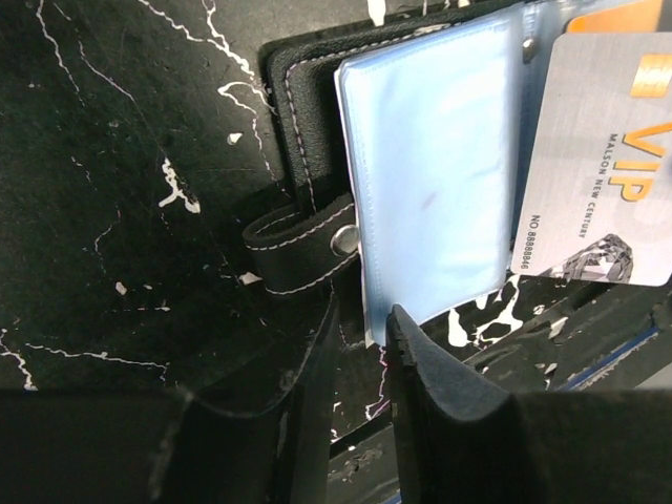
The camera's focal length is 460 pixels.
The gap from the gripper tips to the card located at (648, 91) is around 10 centimetres.
